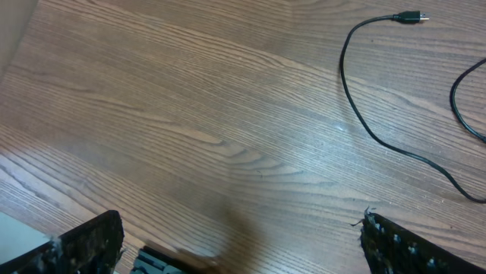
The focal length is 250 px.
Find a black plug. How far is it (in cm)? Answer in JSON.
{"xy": [407, 17], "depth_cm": 37.6}
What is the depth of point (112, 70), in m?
0.447
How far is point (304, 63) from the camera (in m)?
0.397
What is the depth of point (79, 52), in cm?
46.2
